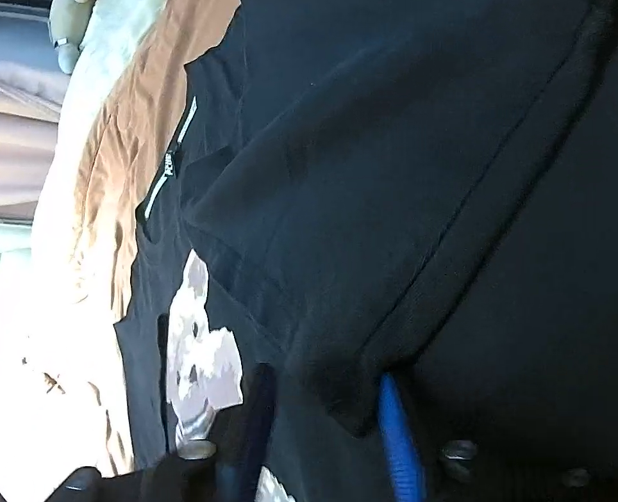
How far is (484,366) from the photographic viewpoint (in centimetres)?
9.4

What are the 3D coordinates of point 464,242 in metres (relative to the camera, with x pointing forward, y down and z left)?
(0.100, -0.002, -0.041)

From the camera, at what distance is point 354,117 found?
0.137 meters

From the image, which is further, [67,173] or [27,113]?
[27,113]

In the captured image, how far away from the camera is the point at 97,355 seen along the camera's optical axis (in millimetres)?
747

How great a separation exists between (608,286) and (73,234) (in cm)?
85.6

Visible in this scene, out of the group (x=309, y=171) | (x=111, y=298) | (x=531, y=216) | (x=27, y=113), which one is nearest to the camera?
(x=531, y=216)

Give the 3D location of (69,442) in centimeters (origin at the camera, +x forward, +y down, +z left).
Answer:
(72.2, 43.6, 56.8)

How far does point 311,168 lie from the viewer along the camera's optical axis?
14.6 centimetres

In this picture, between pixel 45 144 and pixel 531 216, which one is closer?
pixel 531 216

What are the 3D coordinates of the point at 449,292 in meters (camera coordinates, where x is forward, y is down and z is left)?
(0.104, 0.011, -0.038)

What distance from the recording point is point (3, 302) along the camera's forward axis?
1.248 metres

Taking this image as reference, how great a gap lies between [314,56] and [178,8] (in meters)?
0.478

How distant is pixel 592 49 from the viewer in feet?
0.240

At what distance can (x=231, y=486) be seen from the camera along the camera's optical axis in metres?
0.069

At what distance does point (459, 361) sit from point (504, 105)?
7.2 cm

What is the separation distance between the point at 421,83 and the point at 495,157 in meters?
0.039

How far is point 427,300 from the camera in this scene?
0.107 m

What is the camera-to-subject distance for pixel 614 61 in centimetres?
6.9

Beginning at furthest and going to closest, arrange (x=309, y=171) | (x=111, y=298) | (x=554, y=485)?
(x=111, y=298) → (x=309, y=171) → (x=554, y=485)

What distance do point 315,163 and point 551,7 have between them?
9.9 cm

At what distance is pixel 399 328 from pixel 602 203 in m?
0.066

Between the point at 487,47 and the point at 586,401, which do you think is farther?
the point at 487,47
